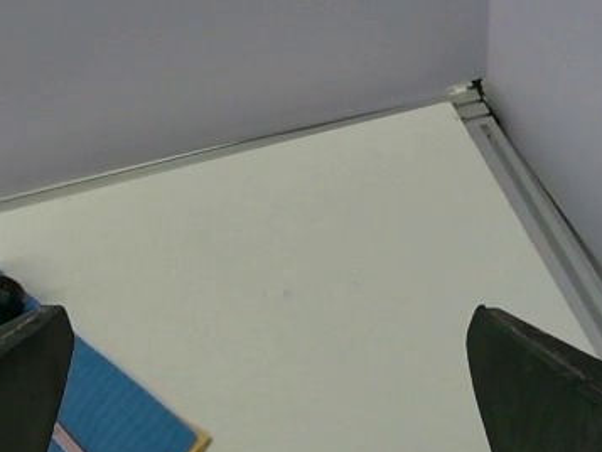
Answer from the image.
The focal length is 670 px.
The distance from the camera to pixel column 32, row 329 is 5 inches.
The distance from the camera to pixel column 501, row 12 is 29 inches.
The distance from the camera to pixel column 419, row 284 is 25 inches.
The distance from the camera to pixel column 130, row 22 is 28 inches.
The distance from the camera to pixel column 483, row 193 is 28 inches.
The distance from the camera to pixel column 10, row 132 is 31 inches.
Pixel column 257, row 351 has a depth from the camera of 24 inches.
